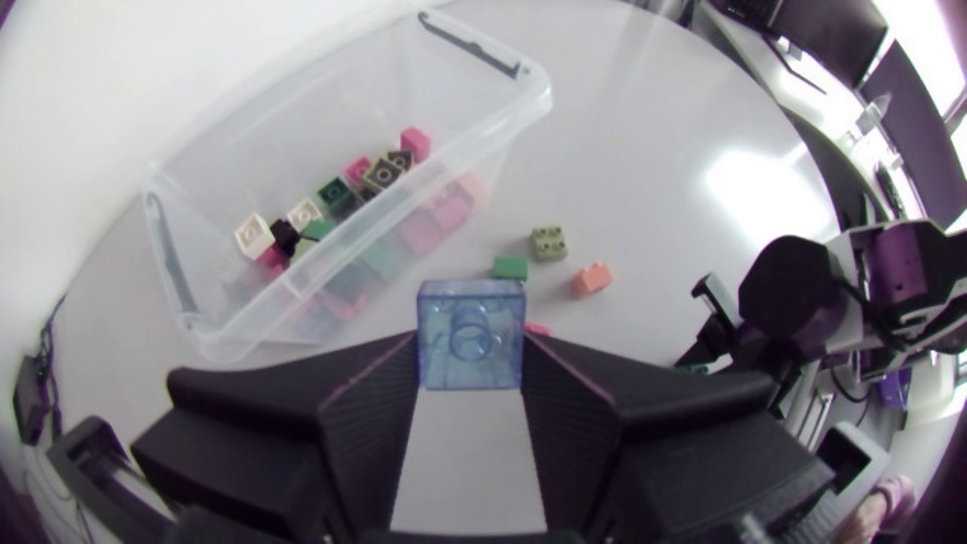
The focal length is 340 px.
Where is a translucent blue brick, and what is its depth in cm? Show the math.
Pixel: (472, 336)
Endpoints: (417, 334), (522, 334)
Apparent size = 522 - 417 = 105 px
True size ≈ 2.9 cm
Depth = focal length × true size / apparent size = 340 × 2.9 / 105 = 9.4 cm
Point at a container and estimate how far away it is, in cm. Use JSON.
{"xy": [499, 68], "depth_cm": 24.2}
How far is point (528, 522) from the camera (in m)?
0.24
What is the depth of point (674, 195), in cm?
39.1
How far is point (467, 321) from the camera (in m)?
0.09
